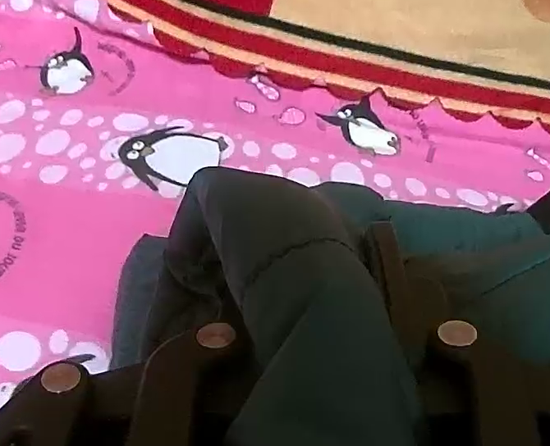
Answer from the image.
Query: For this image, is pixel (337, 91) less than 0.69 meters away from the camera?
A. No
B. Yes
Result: B. Yes
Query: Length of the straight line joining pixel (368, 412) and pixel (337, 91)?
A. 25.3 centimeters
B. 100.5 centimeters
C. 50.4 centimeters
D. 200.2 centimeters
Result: A. 25.3 centimeters
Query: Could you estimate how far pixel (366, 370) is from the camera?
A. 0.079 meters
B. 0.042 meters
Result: A. 0.079 meters
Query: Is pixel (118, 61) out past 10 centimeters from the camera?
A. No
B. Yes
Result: B. Yes
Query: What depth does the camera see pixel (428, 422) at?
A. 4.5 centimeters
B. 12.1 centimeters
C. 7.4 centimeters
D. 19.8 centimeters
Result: C. 7.4 centimeters
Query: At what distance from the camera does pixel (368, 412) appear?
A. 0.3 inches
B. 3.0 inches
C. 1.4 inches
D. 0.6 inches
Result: B. 3.0 inches
